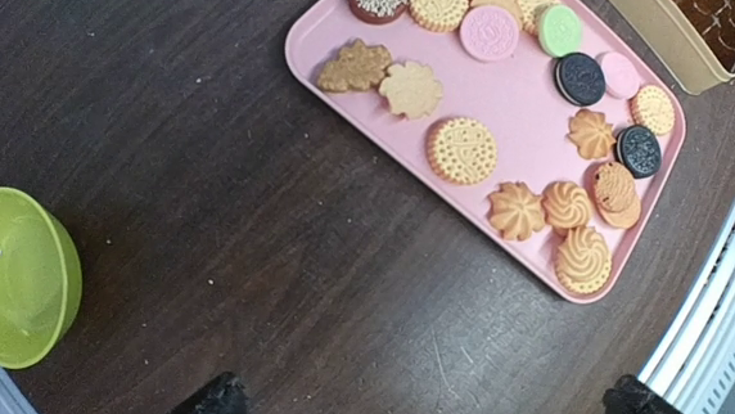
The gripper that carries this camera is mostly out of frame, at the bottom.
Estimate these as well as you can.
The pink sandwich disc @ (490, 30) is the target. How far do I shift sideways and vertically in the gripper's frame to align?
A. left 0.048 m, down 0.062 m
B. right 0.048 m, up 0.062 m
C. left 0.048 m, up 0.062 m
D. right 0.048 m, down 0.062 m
B
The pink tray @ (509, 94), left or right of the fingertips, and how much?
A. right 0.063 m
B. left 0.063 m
A
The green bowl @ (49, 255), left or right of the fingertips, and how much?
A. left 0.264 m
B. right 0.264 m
A
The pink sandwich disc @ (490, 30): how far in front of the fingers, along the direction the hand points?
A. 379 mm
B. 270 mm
B
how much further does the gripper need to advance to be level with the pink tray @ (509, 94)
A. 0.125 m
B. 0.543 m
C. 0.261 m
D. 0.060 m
C
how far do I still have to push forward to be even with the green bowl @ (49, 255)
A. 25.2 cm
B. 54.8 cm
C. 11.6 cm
C
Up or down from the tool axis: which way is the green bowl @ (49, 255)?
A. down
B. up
A
